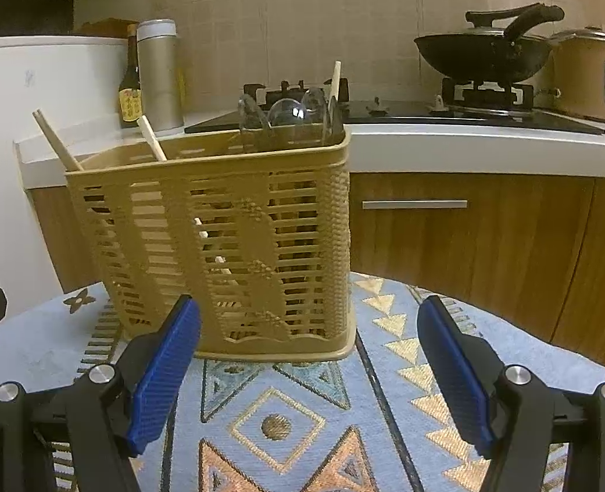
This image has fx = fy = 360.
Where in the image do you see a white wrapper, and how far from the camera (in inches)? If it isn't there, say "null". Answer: null
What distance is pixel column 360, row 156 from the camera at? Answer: 16.9 inches
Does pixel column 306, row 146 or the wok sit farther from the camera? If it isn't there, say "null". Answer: the wok
